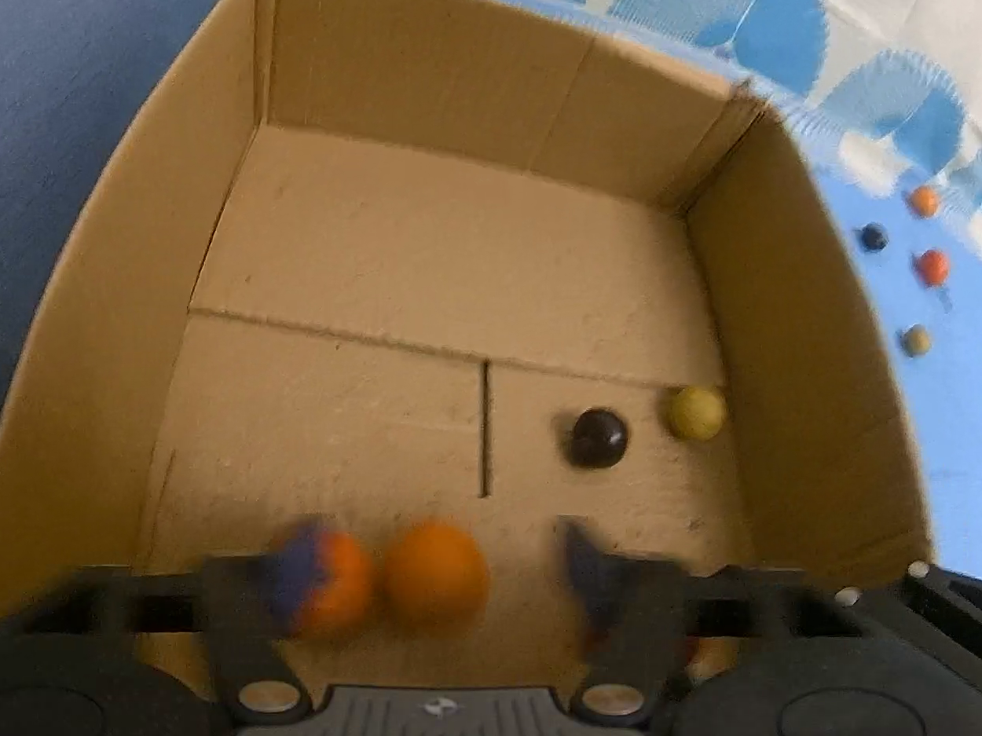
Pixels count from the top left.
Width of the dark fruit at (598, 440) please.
2.5 centimetres

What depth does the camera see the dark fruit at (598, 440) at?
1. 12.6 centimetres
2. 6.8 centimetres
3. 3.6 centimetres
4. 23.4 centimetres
4.

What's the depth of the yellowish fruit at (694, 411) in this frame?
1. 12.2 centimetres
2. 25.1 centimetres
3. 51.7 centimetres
2.

